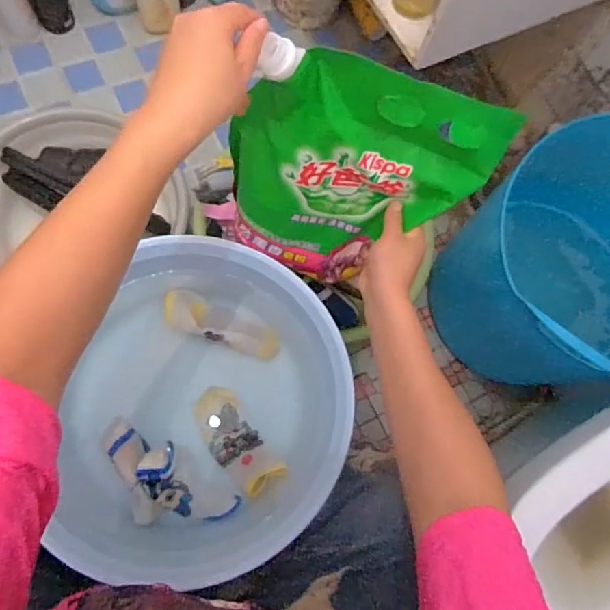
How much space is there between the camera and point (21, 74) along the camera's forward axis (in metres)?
0.98

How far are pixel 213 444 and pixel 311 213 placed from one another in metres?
0.33

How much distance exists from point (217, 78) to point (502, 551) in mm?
384

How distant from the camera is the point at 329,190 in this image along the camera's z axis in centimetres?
51.0

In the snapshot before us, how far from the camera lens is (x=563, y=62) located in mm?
976

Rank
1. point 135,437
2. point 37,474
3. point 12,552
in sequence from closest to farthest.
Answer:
point 12,552
point 37,474
point 135,437

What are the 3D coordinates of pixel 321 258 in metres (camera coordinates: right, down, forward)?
(0.020, -0.058, 0.606)

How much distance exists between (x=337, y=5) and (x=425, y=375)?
3.270 ft

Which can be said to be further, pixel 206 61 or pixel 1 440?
pixel 206 61

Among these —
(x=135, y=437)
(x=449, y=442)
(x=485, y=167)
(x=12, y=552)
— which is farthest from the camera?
(x=135, y=437)

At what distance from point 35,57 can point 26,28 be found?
54 millimetres

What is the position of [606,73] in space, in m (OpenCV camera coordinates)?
(0.576, -0.442, 0.913)

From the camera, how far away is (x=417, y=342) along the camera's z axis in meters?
0.45

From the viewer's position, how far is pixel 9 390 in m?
0.26

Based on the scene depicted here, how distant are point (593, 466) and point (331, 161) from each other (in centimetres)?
67.7

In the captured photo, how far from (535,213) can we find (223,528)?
34.03 inches

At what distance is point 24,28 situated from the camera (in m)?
0.97

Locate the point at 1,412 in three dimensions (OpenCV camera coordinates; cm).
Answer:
(-16.1, 5.7, 25.4)

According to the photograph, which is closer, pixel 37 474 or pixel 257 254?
pixel 37 474

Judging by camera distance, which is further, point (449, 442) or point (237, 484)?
point (237, 484)

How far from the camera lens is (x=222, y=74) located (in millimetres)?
332

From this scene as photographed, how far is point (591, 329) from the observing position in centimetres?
93.1

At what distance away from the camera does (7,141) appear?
788 millimetres
